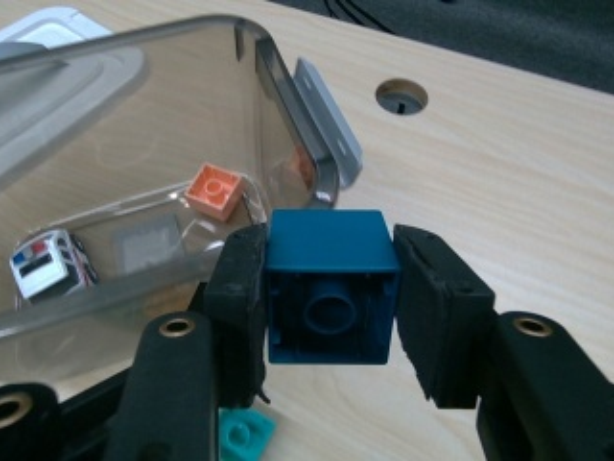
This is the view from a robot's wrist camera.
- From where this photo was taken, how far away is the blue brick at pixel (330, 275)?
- around 9.7cm
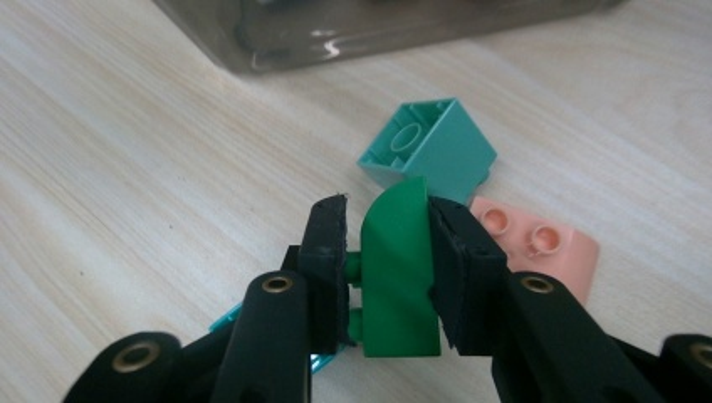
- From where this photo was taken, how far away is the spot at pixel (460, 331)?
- around 7.6cm
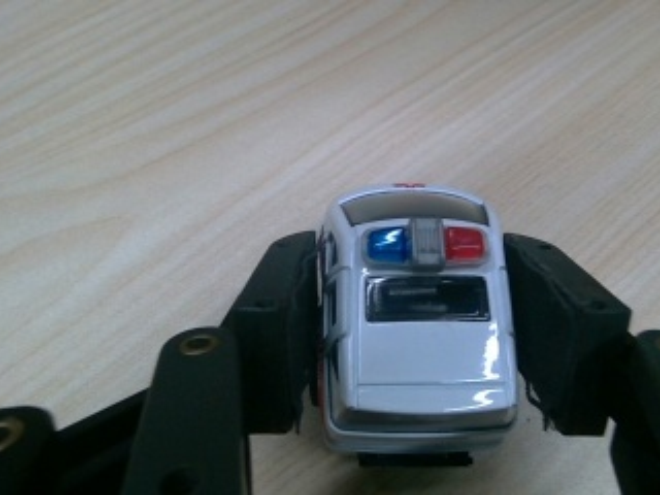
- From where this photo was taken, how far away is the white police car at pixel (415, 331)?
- around 7.7cm
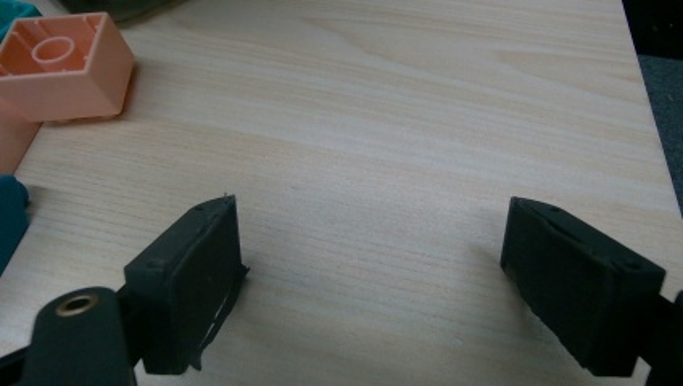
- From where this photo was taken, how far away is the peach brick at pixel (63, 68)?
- around 11.6cm
